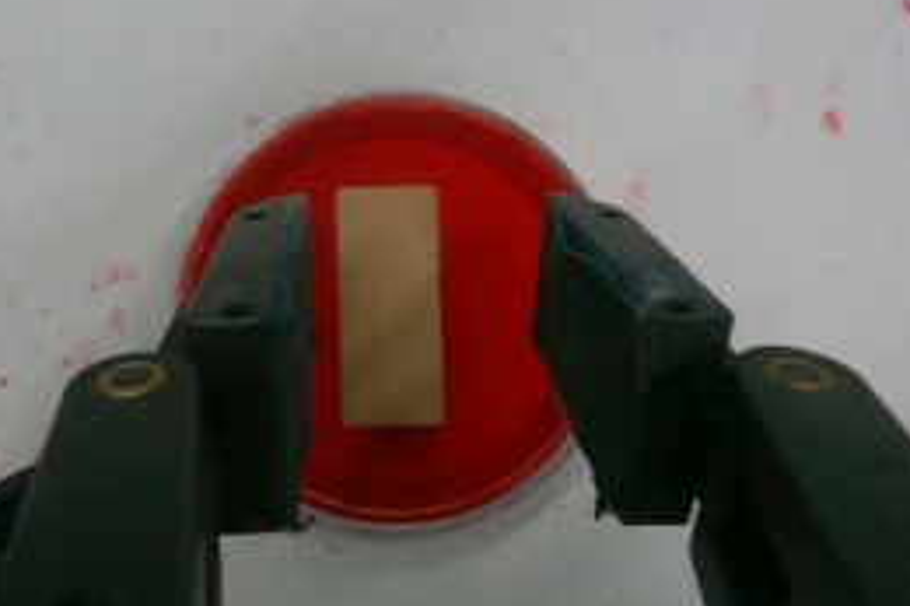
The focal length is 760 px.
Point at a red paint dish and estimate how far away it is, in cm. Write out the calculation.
Location: (393, 474)
Opposite edges: (369, 519), (387, 96)
Size in the image = sqrt((387 - 369)^2 + (519 - 96)^2) = 423 px
Real size: about 7.5 cm
Depth = focal length * real size / size in the image = 760 * 7.5 / 423 = 13.5 cm
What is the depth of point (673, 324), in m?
0.08
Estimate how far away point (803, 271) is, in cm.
14.7
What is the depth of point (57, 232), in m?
0.15
